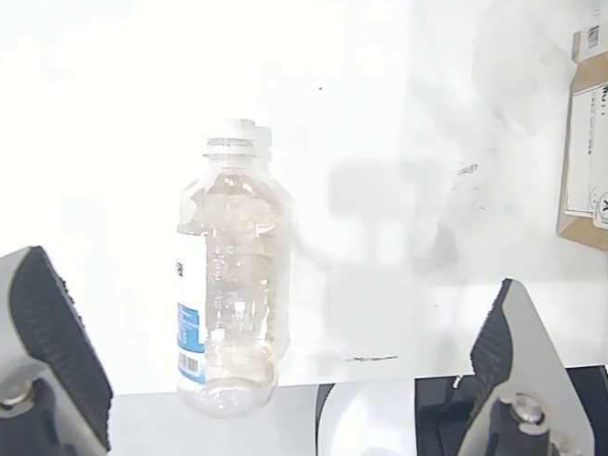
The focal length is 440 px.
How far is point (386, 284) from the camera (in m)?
0.306
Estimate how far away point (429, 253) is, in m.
0.300
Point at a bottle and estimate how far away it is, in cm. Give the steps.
Pixel: (233, 216)
Edge pixels: (228, 417), (236, 119)
Apparent size = √((236 − 228)² + (417 − 119)²) = 298 px
Physical size ≈ 19.1 cm
Depth = focal length × physical size ÷ apparent size = 440 × 19.1 ÷ 298 = 28.2 cm
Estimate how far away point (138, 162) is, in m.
0.301
